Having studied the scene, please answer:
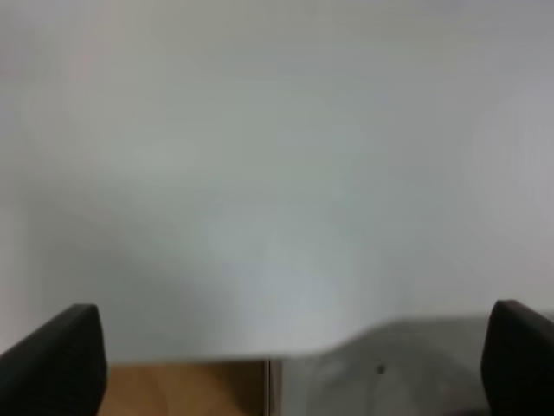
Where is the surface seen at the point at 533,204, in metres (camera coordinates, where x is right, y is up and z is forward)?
(0.138, 0.000, 0.284)

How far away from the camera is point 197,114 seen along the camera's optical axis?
0.257 m

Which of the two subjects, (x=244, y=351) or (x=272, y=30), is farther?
(x=244, y=351)

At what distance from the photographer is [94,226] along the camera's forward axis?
0.272m

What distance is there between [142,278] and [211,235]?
0.146 feet

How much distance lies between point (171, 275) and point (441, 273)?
0.487 feet

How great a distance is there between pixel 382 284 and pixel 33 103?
0.201 meters

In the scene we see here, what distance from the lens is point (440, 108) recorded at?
26.4 cm

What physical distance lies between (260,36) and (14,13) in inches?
4.35

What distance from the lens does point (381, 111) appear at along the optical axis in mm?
262

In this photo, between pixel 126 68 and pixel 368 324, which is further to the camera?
pixel 368 324

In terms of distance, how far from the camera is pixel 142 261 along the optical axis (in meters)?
0.280

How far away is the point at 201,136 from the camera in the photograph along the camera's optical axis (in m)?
0.260

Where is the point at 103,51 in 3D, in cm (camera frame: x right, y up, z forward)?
(-8.0, 7.1, 24.5)

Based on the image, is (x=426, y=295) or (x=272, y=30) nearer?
(x=272, y=30)

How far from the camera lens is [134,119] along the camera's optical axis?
0.256 metres

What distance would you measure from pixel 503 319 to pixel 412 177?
0.575 feet

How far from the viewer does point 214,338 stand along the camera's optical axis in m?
0.297

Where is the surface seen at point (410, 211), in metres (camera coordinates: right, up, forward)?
(0.072, -0.003, 0.281)

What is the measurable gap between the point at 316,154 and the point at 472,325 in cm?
13.8

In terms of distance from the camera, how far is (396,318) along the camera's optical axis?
0.301 metres
